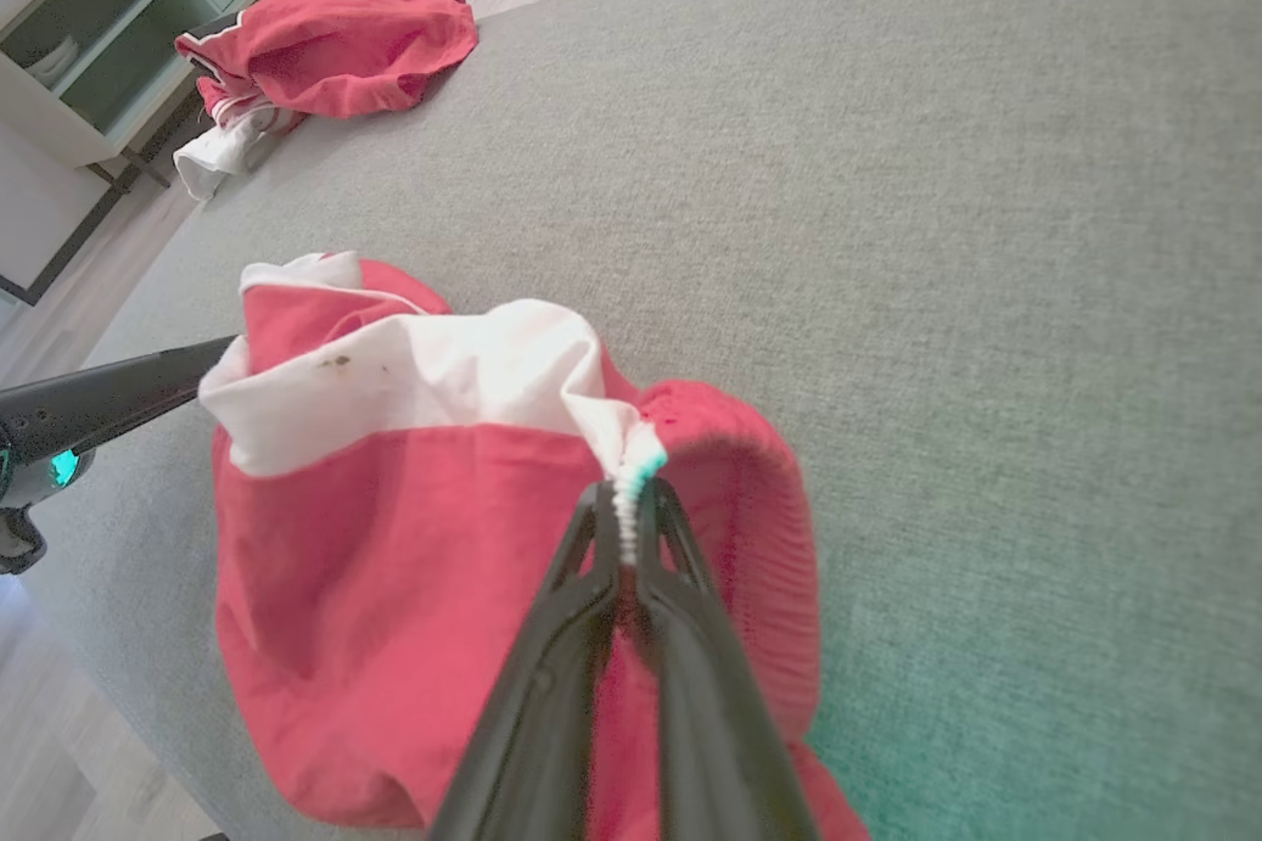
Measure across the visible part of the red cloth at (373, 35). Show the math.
Actual size: about 17.2 cm
Edge pixels: (197, 62), (473, 21)
Size in the image = sqrt((473 - 197)^2 + (62 - 21)^2) = 279 px
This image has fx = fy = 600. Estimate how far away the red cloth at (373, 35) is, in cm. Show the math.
Depth = focal length * actual size / size in the image = 600 * 17.2 / 279 = 37.0 cm
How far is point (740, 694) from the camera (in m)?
0.063
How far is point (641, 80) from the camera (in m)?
0.256
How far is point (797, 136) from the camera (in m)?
0.199
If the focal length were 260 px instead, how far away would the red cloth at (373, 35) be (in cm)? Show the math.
Depth = focal length * actual size / size in the image = 260 * 17.2 / 279 = 16.0 cm
